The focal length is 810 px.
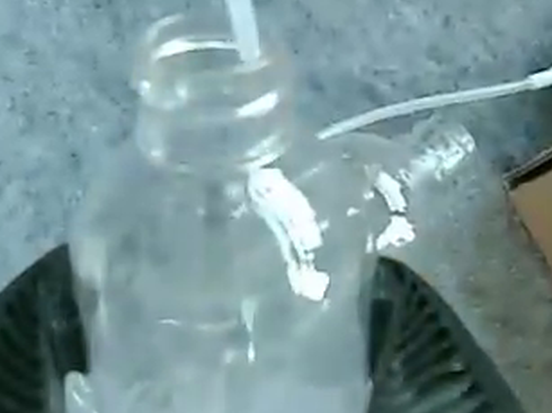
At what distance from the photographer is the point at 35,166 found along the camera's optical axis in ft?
0.673

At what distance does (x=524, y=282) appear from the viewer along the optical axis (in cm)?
21.9

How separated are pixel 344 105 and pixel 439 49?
33 mm

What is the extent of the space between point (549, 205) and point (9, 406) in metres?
0.151

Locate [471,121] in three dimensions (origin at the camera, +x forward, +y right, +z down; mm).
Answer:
(226, 54, -24)

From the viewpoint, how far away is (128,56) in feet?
0.704

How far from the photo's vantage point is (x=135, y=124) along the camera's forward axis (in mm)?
211

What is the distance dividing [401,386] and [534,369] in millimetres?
127

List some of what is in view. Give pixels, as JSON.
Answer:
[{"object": "open bottle", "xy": [216, 351]}]

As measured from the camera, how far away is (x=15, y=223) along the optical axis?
202mm

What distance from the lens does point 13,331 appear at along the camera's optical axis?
4.11 inches

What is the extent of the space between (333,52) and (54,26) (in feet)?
0.251

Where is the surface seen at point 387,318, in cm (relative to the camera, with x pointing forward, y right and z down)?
(11.4, 1.5, 1.5)

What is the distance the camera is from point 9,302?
0.110 m

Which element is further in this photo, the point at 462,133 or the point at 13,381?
the point at 462,133

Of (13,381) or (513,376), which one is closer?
(13,381)

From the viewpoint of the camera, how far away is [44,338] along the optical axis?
0.347ft

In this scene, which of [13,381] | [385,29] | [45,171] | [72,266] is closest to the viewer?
[13,381]
